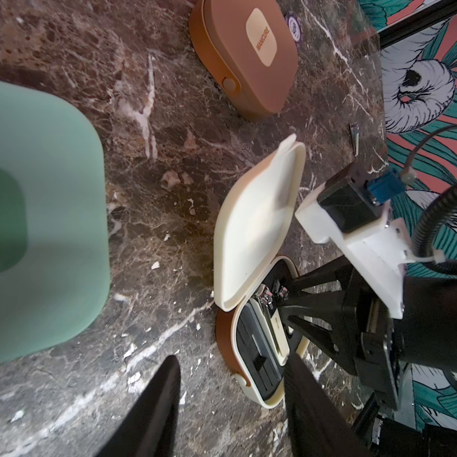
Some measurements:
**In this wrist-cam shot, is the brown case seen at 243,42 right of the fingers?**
Yes

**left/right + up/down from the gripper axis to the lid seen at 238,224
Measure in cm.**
Right 0.4 cm and up 2.2 cm

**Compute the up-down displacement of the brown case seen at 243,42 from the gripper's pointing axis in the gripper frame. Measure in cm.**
Up 11.7 cm

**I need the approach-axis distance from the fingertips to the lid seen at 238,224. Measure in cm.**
Approx. 6.5 cm

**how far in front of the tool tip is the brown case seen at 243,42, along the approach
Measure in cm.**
Approx. 19.2 cm

